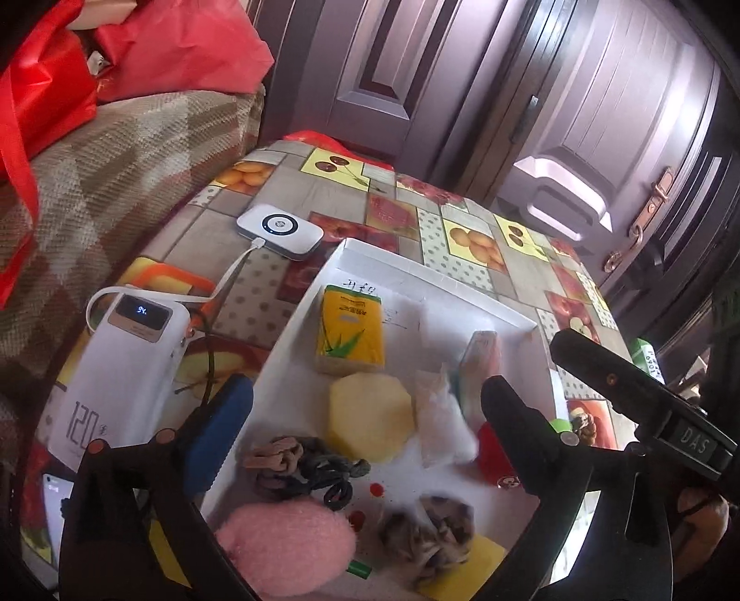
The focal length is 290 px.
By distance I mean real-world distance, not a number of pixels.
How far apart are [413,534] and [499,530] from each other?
0.319ft

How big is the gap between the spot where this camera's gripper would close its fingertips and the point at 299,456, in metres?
0.072

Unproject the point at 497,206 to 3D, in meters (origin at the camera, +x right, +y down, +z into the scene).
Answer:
(0.420, -0.305, 0.806)

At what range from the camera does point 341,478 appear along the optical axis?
5.66 inches

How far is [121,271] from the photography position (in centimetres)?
21.4

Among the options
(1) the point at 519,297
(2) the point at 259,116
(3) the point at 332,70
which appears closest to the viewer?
(1) the point at 519,297

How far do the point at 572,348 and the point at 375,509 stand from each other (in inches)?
6.36

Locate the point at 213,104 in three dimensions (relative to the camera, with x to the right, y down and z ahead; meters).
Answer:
(-0.246, -0.320, 0.329)

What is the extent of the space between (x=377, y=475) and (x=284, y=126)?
2.754ft

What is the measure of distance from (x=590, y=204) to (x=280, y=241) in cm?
100.0

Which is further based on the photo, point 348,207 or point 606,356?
point 348,207

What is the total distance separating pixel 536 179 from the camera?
71.2 cm

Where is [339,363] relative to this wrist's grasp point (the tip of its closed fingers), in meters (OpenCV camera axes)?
(-0.019, 0.010, 0.076)

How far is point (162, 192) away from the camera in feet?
1.111

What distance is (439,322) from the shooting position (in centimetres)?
29.6

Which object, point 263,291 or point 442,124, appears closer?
point 263,291

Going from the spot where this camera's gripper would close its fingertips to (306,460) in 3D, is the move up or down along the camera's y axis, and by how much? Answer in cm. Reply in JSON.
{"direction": "down", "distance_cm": 6.0}

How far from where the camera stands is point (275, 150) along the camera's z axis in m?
0.451

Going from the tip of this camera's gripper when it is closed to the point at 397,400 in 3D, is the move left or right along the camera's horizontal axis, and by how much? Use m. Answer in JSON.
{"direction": "right", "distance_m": 0.023}

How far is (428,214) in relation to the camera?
46.4 centimetres

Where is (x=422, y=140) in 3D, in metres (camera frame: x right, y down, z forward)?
(0.160, -0.455, 0.698)

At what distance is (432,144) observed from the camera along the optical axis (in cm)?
69.8

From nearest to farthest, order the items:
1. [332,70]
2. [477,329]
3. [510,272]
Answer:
[477,329], [510,272], [332,70]

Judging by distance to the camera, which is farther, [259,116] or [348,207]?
[259,116]

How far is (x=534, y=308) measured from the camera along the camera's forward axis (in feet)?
1.299

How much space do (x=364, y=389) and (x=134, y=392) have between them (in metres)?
0.159

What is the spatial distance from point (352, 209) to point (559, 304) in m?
0.394
